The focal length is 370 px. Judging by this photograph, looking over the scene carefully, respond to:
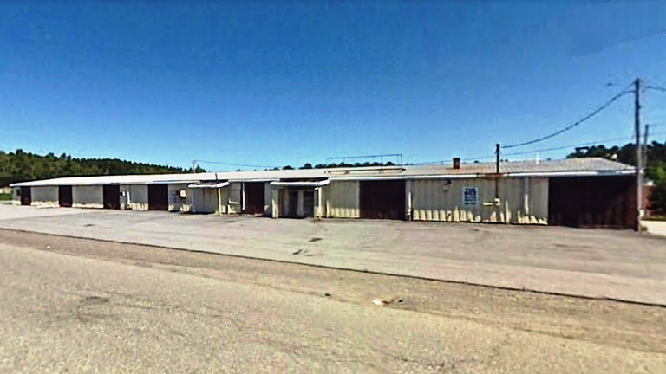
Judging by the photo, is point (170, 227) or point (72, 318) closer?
point (72, 318)

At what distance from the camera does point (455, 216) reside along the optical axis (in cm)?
2005

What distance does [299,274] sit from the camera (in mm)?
7648

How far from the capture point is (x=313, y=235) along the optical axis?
15.1 metres

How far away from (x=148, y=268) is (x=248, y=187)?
18.0 m

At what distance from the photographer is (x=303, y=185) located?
23.2 m

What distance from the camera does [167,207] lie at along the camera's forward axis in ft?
96.9

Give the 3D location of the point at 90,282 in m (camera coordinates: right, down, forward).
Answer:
(-4.50, 1.78, 6.80)

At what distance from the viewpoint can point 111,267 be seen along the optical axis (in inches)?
329

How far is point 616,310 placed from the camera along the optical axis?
17.4ft

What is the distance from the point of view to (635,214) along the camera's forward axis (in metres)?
16.8

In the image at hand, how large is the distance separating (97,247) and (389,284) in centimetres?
995

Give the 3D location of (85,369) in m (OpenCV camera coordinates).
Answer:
(-2.29, 1.69, 3.38)

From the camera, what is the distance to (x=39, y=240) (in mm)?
13602

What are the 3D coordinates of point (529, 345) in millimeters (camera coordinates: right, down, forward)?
(2102, 1703, 3920)

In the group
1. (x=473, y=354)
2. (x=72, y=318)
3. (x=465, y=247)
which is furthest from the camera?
(x=465, y=247)

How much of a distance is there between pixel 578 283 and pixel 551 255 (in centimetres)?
339

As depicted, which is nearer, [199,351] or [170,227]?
[199,351]

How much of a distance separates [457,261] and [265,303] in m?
5.69

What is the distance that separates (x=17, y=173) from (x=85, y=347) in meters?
89.1

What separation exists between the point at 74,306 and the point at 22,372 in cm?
218

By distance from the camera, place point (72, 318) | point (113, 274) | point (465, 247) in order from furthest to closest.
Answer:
point (465, 247)
point (113, 274)
point (72, 318)

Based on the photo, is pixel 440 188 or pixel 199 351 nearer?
pixel 199 351
